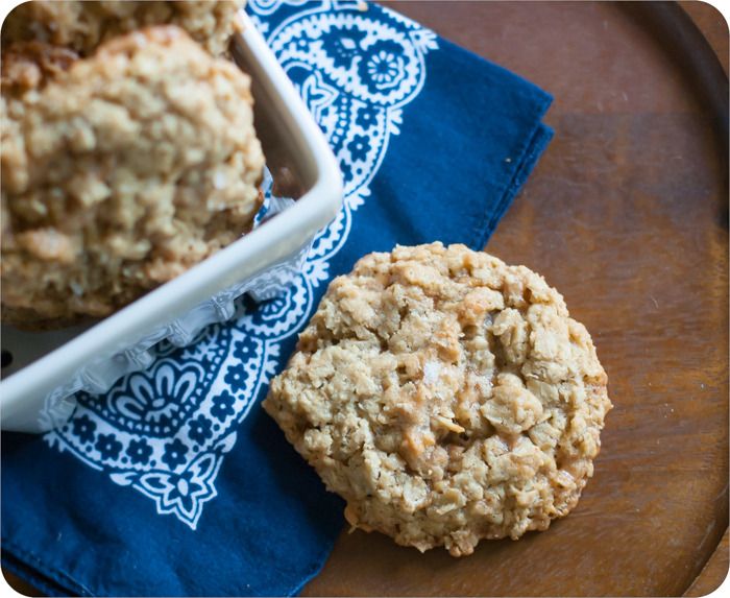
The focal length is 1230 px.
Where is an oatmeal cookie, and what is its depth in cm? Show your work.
Pixel: (445, 397)
Edges: (298, 347), (595, 450)
Size in the image = √((595 - 298)² + (450 - 347)²) = 314 px
True size ≈ 7.7 cm
Depth = focal length · true size / size in the image = 1230 · 7.7 / 314 = 30.2 cm
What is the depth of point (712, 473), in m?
0.323
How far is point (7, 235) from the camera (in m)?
0.231
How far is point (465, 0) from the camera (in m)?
0.344
